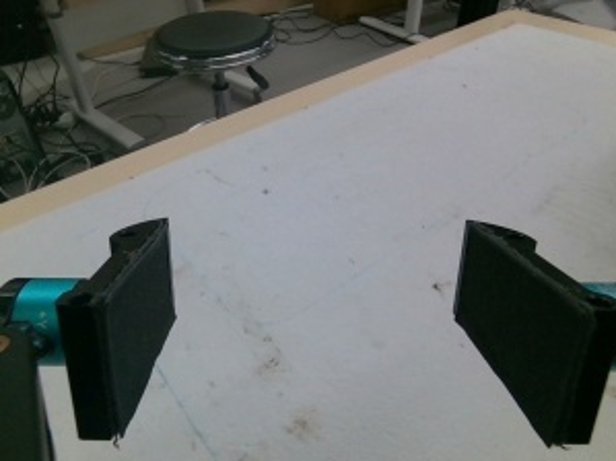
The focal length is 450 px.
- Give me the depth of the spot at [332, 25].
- 250.5 cm.
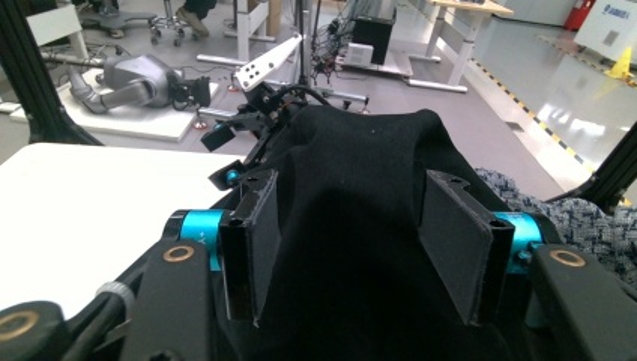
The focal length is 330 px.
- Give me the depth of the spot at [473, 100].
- 279.4 cm.
